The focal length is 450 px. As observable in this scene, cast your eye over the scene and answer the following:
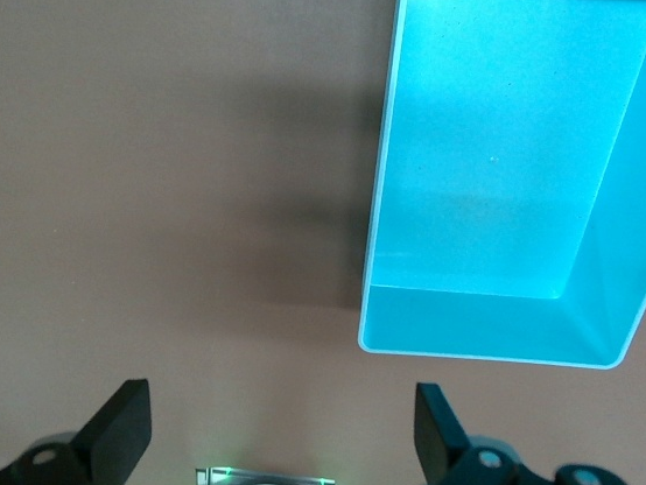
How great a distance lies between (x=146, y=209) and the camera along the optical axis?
0.468 metres

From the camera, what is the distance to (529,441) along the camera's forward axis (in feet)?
1.982

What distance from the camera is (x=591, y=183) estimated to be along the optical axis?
0.448 meters

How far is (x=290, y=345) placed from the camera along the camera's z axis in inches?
21.32

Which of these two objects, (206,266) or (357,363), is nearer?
(206,266)

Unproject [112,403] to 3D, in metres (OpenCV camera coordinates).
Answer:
(-0.061, 0.047, 0.131)

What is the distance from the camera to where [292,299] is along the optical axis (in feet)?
1.682

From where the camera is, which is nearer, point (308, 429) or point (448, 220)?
point (448, 220)

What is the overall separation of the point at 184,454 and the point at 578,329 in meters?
0.523

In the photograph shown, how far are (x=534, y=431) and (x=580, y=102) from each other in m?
0.421

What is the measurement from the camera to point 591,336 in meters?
0.443

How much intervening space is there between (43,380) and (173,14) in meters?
0.479

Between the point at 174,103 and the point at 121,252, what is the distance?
178 mm

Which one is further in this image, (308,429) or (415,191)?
(308,429)

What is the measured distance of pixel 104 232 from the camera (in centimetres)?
48.1

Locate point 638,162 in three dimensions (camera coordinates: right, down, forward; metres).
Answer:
(0.282, -0.072, 0.403)

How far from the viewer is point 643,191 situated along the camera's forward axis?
397 millimetres
